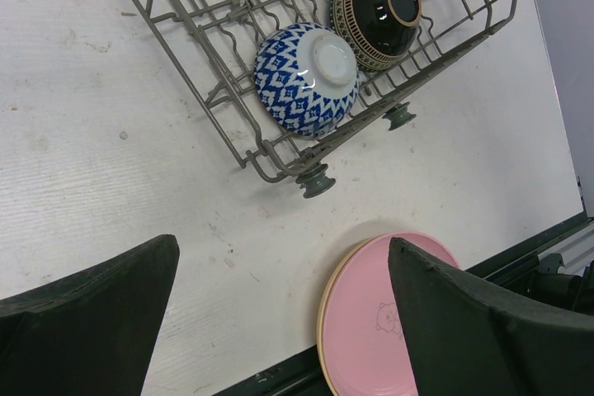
In the camera image, which side of the pink white-dotted plate at x=365, y=362 is the hand on: right or left?
A. left B. right
A. left
Which direction in the image, down or up, should the tan plate at x=355, y=249 be moved toward the pink white-dotted plate at x=365, y=362?
A. up B. down
B. down
Looking across the image horizontally, which side of the gripper fingers is the blue-white patterned bowl at x=307, y=82 on?
A. left B. right
B. right
